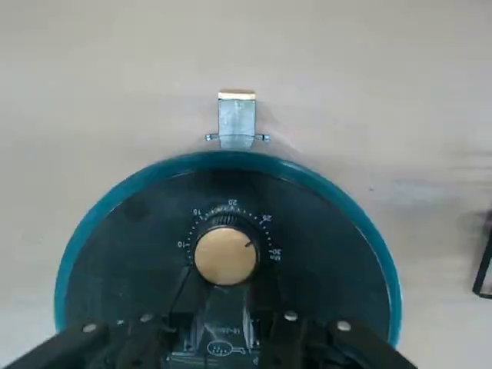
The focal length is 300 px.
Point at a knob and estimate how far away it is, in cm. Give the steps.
Pixel: (226, 257)
Edge pixels: (226, 215), (226, 285)
Span in the image = 285 − 215 = 70 px
True span ≈ 3.5 cm
Depth = focal length × true span / span in the image = 300 × 3.5 / 70 = 15.0 cm
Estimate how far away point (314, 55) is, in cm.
39.3
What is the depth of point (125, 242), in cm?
16.7
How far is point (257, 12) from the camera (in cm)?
38.4
